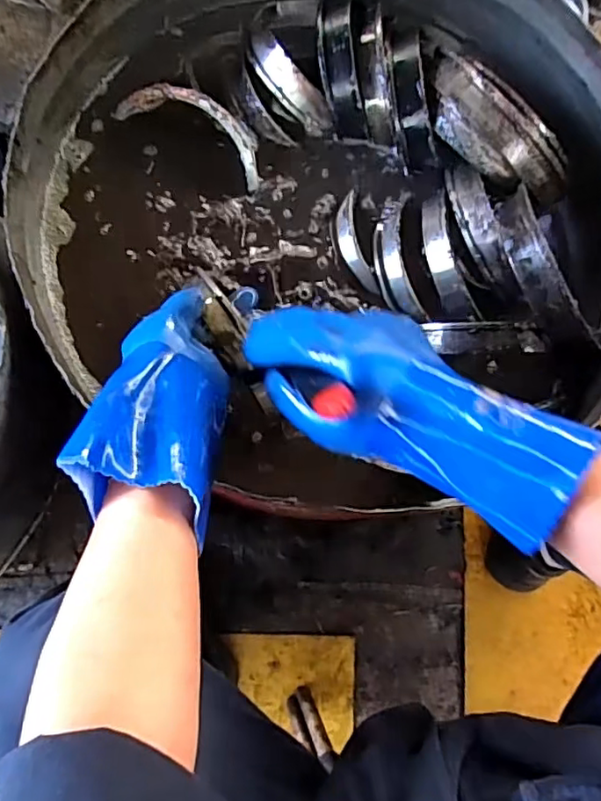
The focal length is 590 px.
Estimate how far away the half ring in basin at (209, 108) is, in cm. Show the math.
Endpoints: (120, 103), (261, 181)
Physical size ≈ 16.1 cm
Size in pixels = √((261 - 120)² + (181 - 103)²) = 161 px
Distance from the camera = focal length · physical size / size in pixels = 590 · 16.1 / 161 = 59.0 cm
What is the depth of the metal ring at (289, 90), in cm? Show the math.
Endpoints: (250, 35), (331, 135)
Physical size ≈ 13.1 cm
Size in pixels = √((331 - 250)² + (135 - 35)²) = 129 px
Distance from the camera = focal length · physical size / size in pixels = 590 · 13.1 / 129 = 59.9 cm
